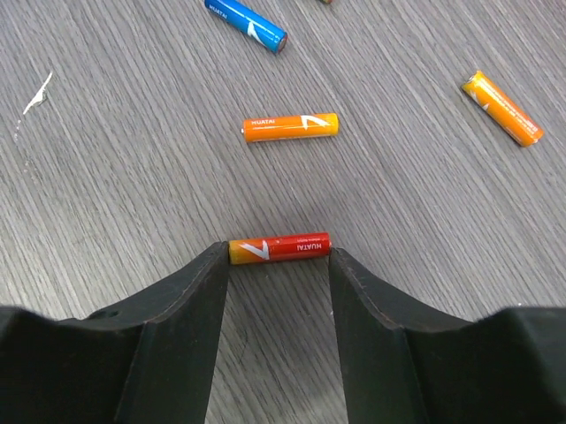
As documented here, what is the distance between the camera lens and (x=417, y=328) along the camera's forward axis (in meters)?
0.06

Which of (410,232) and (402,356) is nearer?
(402,356)

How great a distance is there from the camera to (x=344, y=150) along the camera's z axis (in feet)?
0.53

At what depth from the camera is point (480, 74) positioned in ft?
0.53

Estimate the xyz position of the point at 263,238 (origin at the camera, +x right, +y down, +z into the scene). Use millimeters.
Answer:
(-9, 11, 151)

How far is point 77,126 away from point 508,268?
8.22 inches

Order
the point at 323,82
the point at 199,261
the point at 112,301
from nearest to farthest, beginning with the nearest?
the point at 199,261
the point at 112,301
the point at 323,82

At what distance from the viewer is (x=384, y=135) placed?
0.17 metres

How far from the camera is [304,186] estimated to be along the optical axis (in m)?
0.16

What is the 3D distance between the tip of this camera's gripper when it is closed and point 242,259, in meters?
0.01

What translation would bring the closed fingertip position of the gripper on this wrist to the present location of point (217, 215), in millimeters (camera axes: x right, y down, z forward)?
(-27, -16, 5)

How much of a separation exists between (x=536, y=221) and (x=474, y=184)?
0.111 ft

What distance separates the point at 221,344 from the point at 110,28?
15.8 centimetres

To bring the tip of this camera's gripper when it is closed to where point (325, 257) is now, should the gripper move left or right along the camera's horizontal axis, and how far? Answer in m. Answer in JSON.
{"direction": "right", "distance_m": 0.021}

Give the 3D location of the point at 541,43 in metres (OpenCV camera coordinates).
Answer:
(0.133, -0.087, 0.177)

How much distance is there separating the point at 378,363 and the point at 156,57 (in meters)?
0.16

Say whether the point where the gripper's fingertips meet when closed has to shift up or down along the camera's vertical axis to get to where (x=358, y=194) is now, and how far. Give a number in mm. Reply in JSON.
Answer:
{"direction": "up", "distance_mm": 26}

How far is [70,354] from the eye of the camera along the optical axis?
4.4cm

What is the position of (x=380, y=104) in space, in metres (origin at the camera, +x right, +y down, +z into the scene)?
(0.047, -0.052, 0.167)

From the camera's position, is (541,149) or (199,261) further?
(541,149)

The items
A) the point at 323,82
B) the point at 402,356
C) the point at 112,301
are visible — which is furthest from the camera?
the point at 323,82

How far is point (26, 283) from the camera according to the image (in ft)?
0.48

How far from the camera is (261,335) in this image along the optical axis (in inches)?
5.80

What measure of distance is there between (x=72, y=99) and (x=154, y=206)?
0.213 ft

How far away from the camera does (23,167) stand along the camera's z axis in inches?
6.05

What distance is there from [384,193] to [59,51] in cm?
16.8

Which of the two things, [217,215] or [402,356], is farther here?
[217,215]
